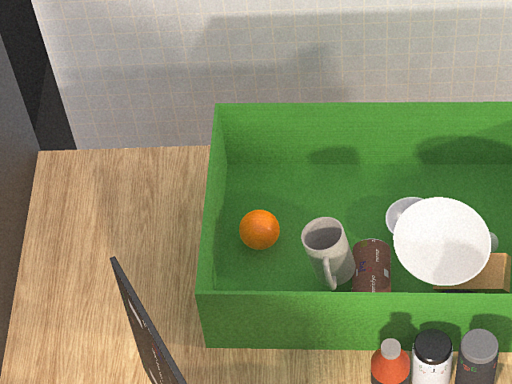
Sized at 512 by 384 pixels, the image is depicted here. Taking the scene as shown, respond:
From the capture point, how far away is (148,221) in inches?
85.64

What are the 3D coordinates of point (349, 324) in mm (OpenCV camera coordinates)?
(150, 214, 1915)

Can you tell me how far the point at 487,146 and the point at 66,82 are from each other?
92.9 centimetres

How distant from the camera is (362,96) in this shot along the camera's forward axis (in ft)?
8.40

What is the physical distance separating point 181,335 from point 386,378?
388 mm

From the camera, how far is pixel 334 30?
7.889ft

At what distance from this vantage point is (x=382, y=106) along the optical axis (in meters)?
2.08

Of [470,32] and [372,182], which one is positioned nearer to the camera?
[372,182]

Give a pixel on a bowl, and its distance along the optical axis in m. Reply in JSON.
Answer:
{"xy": [442, 242], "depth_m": 1.973}

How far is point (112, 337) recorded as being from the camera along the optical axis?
2031 mm

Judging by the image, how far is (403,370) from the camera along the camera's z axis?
1.82 m

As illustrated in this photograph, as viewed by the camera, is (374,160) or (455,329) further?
(374,160)

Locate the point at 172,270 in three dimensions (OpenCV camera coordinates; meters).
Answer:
(-0.148, 0.138, 2.106)

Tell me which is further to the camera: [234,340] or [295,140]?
[295,140]

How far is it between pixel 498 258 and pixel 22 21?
158.8 cm

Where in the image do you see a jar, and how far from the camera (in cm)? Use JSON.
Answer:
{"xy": [477, 358], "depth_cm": 179.3}

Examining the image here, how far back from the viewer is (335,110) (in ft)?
6.87

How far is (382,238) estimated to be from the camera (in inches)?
83.04

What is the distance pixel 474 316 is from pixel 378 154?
428mm
